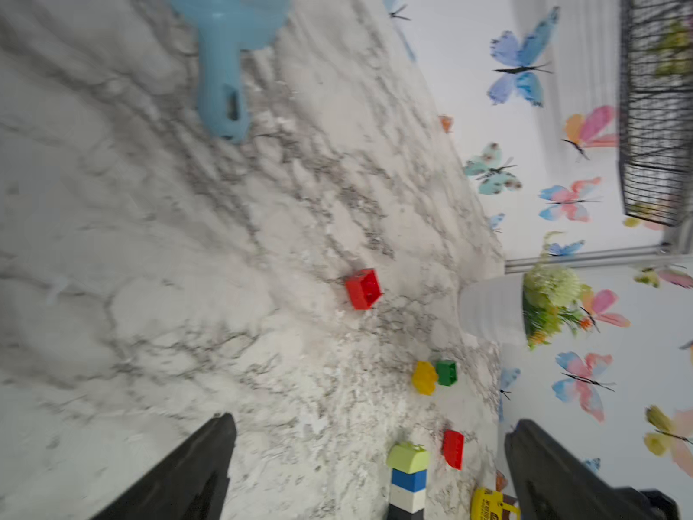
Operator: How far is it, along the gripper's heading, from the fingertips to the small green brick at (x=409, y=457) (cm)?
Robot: Close to 14.5 cm.
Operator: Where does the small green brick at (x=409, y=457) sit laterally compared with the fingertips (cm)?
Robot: For the small green brick at (x=409, y=457): 4.8 cm right.
